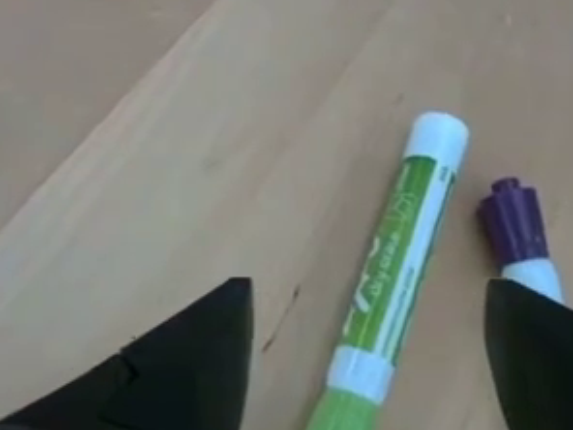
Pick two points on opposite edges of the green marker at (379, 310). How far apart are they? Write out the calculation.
True size ≈ 1.7 cm
Endpoints: (352, 302), (409, 320)
Size in the image = sqrt((409 - 352)^2 + (320 - 302)^2) = 60 px
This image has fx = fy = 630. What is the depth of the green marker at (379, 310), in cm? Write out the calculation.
Depth = focal length * true size / size in the image = 630 * 1.7 / 60 = 17.9 cm
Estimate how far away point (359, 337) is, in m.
0.170
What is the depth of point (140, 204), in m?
0.172
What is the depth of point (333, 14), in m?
0.220
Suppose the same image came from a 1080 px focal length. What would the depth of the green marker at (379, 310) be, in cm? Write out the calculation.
Depth = focal length * true size / size in the image = 1080 * 1.7 / 60 = 30.6 cm
